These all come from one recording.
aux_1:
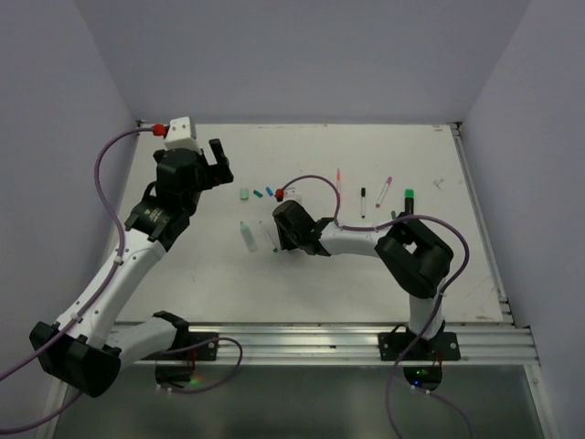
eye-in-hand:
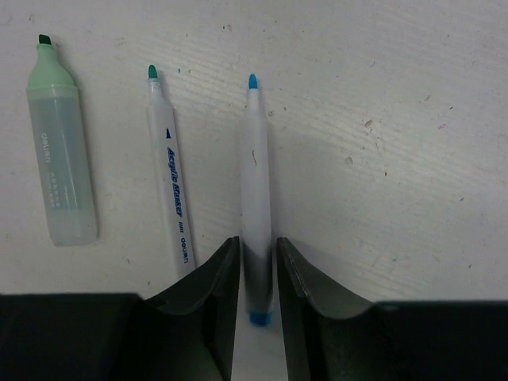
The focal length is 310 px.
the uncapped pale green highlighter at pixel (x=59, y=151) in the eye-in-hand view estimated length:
10.3 centimetres
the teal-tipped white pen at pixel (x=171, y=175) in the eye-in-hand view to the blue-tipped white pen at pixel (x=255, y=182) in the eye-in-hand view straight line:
4.1 centimetres
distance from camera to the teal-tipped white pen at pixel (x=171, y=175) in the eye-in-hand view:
14.8 centimetres
